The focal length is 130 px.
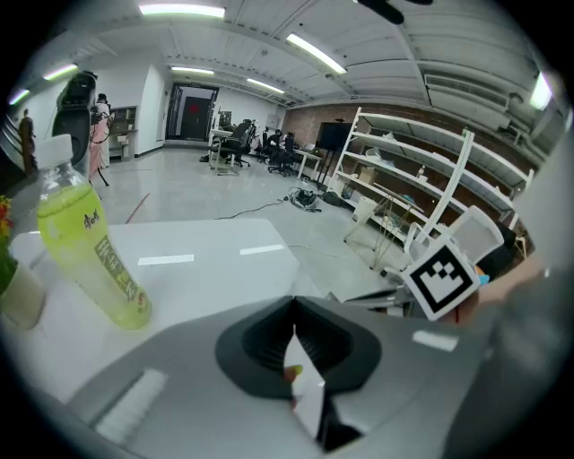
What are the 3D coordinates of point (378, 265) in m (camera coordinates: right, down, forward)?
(0.851, 0.366, 1.189)

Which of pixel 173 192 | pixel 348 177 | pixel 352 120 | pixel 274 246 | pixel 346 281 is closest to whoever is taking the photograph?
pixel 274 246

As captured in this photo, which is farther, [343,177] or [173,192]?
[343,177]

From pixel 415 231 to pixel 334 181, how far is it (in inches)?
87.88

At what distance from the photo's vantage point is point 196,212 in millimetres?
1040

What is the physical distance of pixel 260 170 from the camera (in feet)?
10.427

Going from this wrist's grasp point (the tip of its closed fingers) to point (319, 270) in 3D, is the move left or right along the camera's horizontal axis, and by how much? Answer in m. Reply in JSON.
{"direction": "right", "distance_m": 0.189}

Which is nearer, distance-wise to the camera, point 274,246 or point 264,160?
point 274,246

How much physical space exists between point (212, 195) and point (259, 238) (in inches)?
54.38

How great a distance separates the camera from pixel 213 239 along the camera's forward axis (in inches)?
11.25

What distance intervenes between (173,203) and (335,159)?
11.311 ft

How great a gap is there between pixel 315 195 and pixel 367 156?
1.283 m

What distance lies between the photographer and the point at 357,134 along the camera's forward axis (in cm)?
208.7

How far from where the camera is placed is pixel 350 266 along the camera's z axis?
1057 mm

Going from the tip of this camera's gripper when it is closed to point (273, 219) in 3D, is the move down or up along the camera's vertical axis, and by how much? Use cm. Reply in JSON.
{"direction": "up", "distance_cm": 15.2}

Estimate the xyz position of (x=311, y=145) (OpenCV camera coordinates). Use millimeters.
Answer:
(578, -2466, 3610)

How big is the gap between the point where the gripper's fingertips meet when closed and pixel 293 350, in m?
0.130

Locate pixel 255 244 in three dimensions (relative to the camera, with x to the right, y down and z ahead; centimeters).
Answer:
(-8.9, 3.7, 31.9)

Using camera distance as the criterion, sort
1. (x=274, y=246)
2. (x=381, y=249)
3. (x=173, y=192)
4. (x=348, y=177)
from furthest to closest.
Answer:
(x=348, y=177)
(x=381, y=249)
(x=173, y=192)
(x=274, y=246)

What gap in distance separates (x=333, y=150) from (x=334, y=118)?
4.224 ft

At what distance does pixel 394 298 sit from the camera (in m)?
0.143

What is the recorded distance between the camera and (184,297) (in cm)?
16.5

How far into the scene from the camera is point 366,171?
210.6 cm

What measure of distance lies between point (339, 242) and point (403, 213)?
5.753ft

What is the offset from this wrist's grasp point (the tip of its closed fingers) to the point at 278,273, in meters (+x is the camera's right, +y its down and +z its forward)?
(-0.036, 0.038, 0.158)

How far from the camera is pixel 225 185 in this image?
1.767 meters

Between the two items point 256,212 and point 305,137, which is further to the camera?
point 305,137
